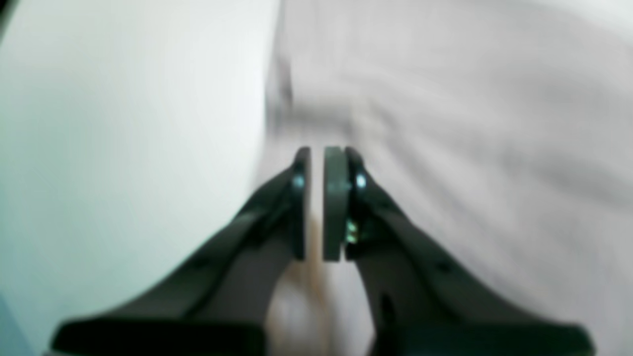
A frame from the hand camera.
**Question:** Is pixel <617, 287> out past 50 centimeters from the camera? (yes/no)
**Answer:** no

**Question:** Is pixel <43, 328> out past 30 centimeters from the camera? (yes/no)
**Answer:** no

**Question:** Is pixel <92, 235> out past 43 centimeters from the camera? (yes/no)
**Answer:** no

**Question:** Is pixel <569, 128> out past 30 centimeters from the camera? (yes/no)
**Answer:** no

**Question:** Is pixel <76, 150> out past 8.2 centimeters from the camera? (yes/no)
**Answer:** yes

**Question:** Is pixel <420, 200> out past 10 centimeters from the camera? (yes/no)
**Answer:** yes

